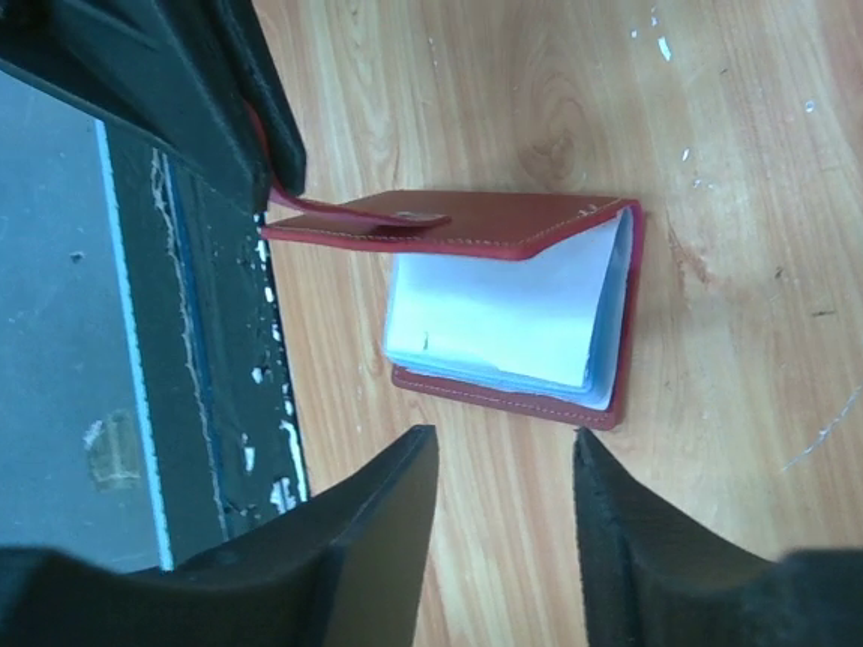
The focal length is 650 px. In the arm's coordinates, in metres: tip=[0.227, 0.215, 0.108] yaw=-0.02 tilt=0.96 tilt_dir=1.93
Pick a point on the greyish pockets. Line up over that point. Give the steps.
Greyish pockets: pixel (505, 318)
Spot straight below the gripper: (630, 411)
Error right in the picture ≈ -0.039 m
Error up in the picture ≈ 0.033 m
Picture right, in the arm's axes = (cos(yaw), sin(yaw)) = (cos(-0.02), sin(-0.02)) = (1.000, -0.020)
Picture up, in the arm's axes = (-sin(yaw), cos(yaw)) = (0.020, 1.000)
Move = error right × picture right + error up × picture up = -0.039 × (1.000, -0.020) + 0.033 × (0.020, 1.000) = (-0.038, 0.034) m
New position = tip + move = (0.227, 0.215) + (-0.038, 0.034) = (0.189, 0.249) m
Length of the move = √((-0.038)² + 0.034²) = 0.051 m
Lined up before moving (within 0.02 m)? 0.051 ≥ 0.02, so no
